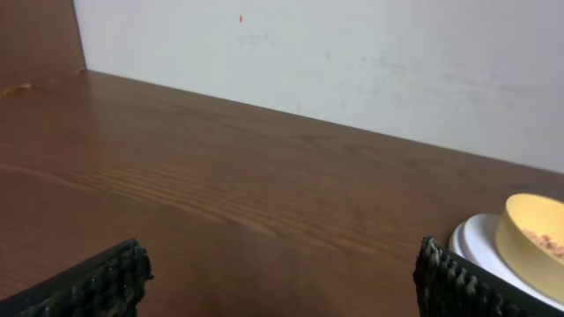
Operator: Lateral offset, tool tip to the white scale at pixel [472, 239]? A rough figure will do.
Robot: 21 centimetres right.
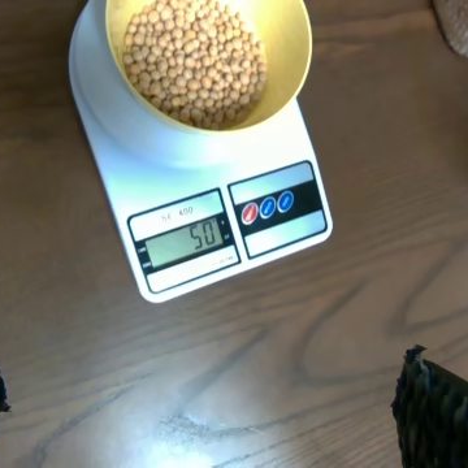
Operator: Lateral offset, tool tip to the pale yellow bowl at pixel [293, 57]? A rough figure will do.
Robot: 6 centimetres right.
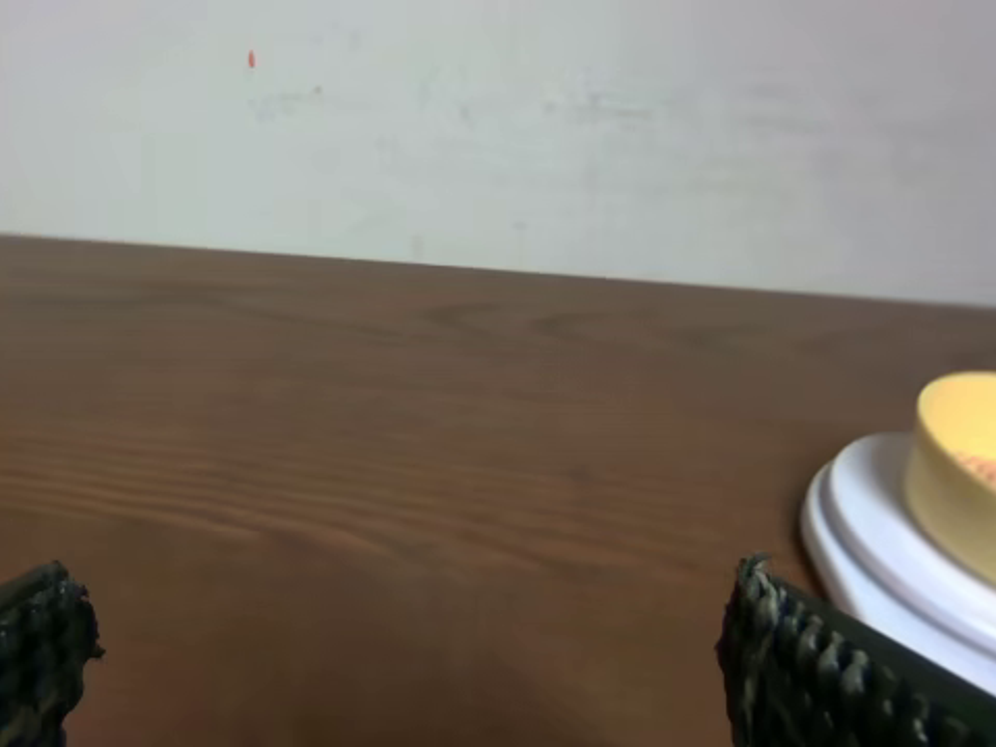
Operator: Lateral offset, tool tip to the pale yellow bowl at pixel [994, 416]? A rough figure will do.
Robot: 27 centimetres right.
